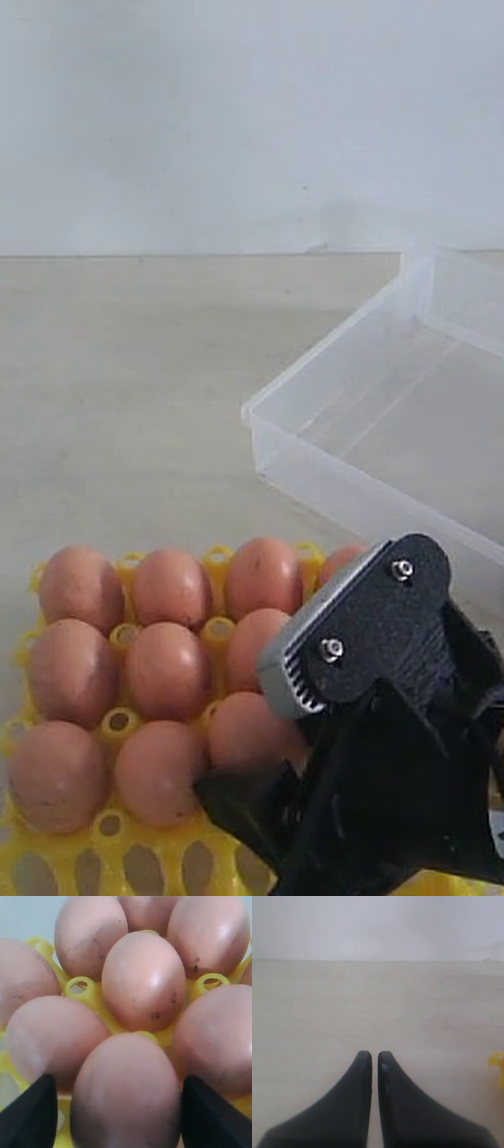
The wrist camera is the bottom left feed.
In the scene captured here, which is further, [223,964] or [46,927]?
[46,927]

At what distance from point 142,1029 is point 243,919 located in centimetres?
7.5

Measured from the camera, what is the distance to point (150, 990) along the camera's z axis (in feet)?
0.446

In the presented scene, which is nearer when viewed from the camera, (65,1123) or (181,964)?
(65,1123)

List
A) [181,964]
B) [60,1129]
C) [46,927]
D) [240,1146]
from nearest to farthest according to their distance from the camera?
[240,1146] → [60,1129] → [181,964] → [46,927]

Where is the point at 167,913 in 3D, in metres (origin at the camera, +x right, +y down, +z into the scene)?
(0.024, -0.063, 0.178)

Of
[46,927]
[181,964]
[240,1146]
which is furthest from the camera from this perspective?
[46,927]

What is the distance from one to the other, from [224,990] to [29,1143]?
0.285 feet

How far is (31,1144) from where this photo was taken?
0.086m

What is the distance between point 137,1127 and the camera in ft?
0.313

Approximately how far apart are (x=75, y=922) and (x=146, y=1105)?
0.103 meters

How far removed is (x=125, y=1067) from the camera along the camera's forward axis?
3.96 inches

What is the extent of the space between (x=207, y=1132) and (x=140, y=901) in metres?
0.130

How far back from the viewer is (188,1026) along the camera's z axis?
0.399ft

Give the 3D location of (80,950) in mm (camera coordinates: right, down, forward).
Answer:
(-24, -37, 160)

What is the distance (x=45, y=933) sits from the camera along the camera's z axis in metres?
0.252

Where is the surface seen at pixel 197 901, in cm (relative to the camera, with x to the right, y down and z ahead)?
(3.4, -5.7, 14.7)

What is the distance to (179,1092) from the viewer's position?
0.107 metres

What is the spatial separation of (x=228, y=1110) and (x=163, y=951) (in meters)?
0.077

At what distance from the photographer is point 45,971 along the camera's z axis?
0.158m

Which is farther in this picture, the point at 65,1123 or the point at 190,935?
the point at 190,935

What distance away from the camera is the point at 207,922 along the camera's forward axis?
146mm
